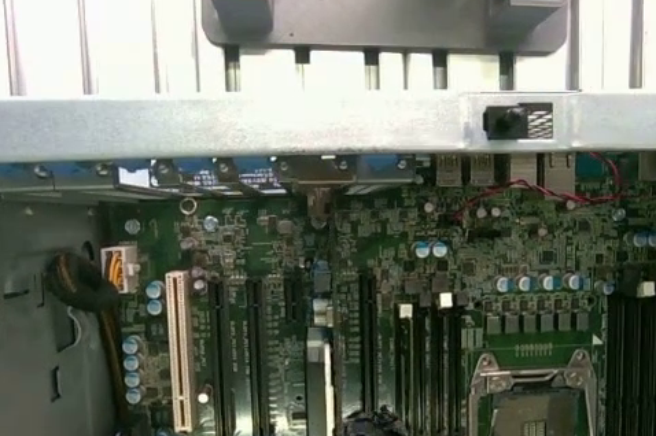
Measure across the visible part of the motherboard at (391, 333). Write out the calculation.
Real size ≈ 27.2 cm
Endpoints: (123, 340), (608, 329)
Size in the image = √((608 - 123)² + (340 - 329)²) = 485 px
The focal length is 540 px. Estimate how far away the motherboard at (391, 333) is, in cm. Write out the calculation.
Distance from the camera = focal length × real size / size in the image = 540 × 27.2 / 485 = 30.3 cm
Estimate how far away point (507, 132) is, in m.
0.149
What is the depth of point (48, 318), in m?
0.232
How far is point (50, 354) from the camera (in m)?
0.233
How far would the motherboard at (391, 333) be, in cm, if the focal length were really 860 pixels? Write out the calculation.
Distance from the camera = focal length × real size / size in the image = 860 × 27.2 / 485 = 48.2 cm
